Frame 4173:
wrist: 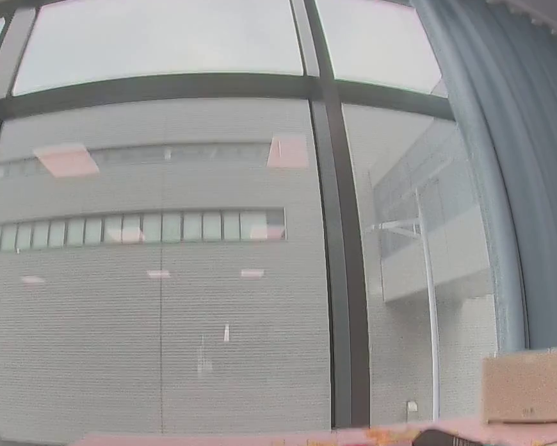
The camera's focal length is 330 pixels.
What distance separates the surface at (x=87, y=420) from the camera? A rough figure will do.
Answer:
3 ft
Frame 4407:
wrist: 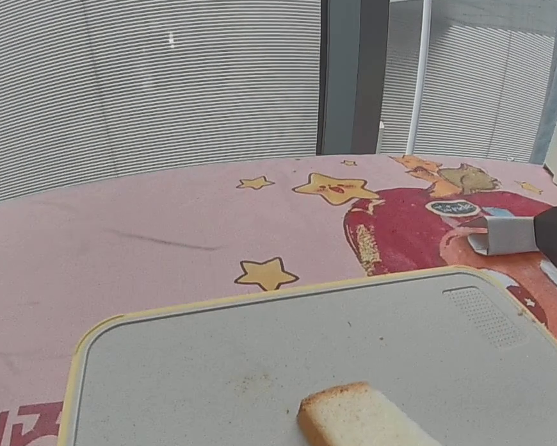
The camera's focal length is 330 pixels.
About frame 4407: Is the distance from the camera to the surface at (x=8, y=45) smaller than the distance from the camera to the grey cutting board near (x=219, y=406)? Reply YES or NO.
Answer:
NO
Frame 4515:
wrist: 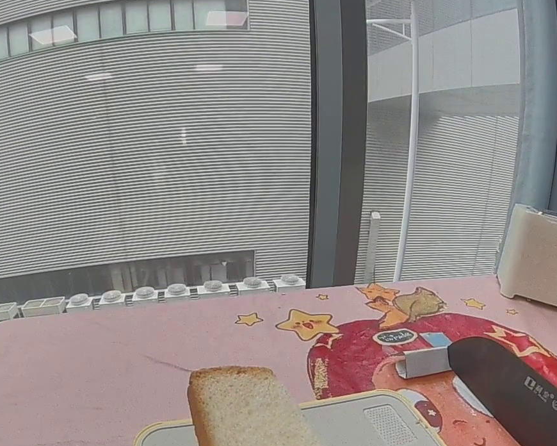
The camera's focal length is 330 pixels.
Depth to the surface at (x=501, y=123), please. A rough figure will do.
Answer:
3 ft
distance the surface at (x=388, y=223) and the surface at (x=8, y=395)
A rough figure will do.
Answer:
3 ft
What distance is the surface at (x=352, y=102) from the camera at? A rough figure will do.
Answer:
3 ft
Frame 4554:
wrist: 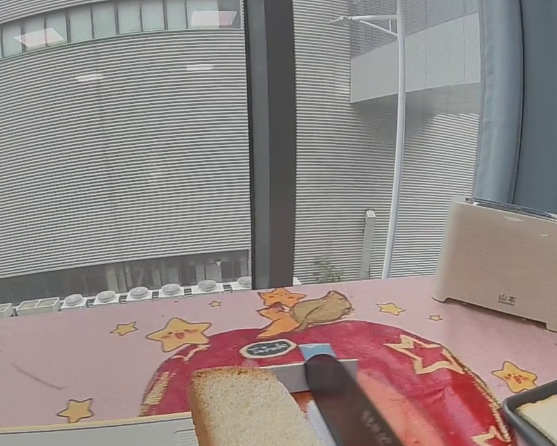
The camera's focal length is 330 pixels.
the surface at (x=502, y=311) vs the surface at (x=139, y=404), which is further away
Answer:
the surface at (x=502, y=311)
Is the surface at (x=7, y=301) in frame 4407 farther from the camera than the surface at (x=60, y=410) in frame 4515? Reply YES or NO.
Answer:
NO
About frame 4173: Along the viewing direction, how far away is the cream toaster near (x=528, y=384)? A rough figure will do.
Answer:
2 ft
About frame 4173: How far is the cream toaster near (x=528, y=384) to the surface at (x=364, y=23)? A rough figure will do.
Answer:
6 ft
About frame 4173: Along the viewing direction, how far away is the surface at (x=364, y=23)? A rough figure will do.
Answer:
6 ft
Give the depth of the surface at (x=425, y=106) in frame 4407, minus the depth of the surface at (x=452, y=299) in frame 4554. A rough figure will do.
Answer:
1 ft
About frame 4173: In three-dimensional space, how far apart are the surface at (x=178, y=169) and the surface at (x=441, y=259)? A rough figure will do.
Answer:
3 ft
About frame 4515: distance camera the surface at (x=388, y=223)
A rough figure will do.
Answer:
3 ft
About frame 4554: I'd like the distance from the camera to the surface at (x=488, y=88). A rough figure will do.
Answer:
3 ft
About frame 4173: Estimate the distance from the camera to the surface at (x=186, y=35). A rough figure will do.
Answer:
5 ft
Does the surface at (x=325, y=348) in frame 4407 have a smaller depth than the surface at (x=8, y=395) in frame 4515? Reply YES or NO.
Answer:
YES
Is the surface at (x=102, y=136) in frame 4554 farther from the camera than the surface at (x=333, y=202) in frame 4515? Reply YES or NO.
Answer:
NO
